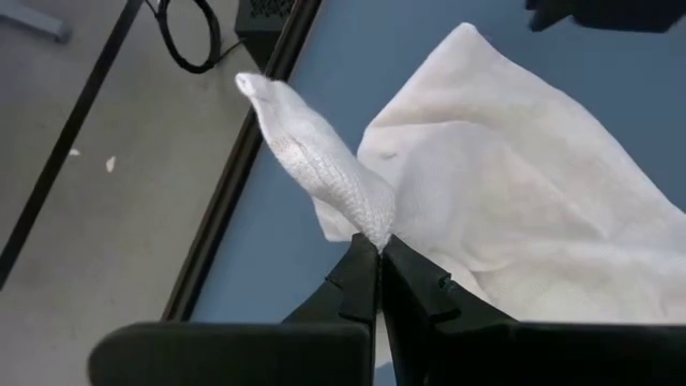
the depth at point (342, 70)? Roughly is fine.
~0.4 metres
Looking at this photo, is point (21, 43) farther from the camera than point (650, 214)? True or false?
true
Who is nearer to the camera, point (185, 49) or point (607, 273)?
point (607, 273)
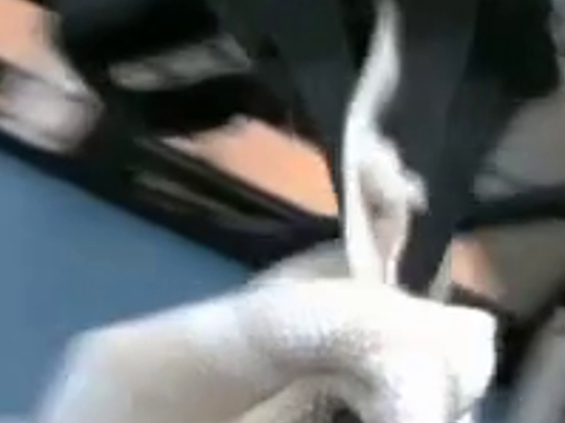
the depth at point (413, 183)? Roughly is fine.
~0.2 metres
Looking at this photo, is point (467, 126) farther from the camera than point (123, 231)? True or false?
false
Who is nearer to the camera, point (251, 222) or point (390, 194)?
point (390, 194)
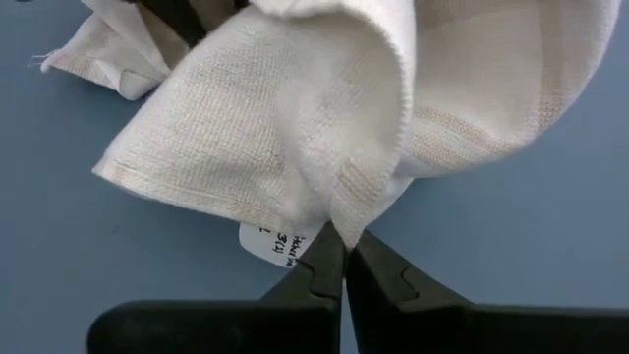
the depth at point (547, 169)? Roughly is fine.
~0.2 metres
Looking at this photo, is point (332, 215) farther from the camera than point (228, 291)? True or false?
false
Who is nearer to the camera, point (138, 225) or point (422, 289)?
point (422, 289)
